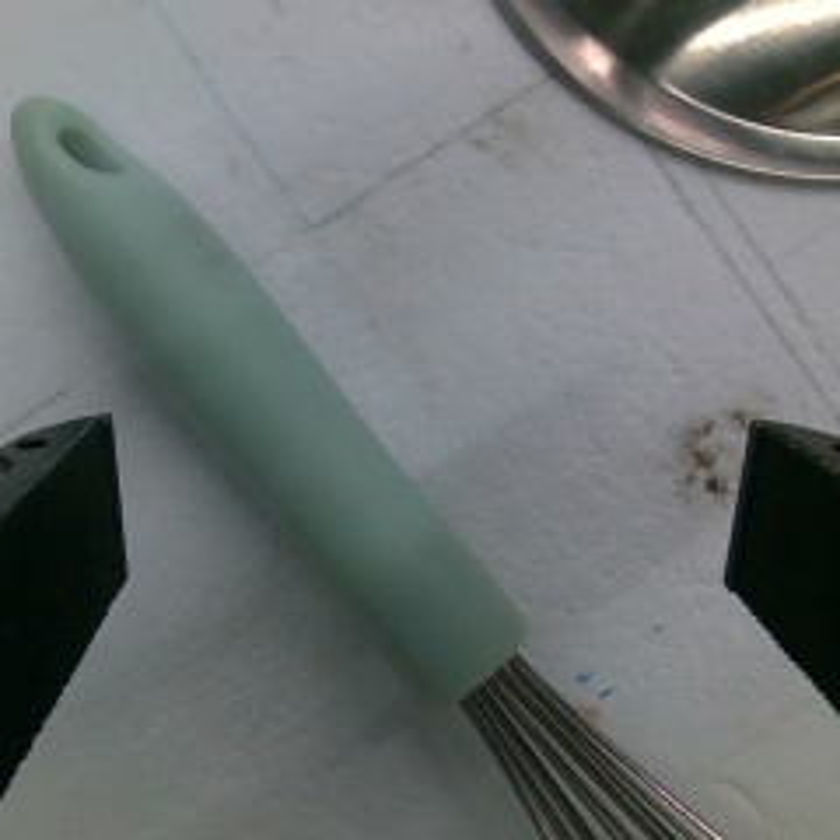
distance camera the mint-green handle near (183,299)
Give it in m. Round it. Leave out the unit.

0.13

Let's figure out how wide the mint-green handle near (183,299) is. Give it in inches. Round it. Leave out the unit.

1

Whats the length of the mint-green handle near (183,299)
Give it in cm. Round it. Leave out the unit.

13

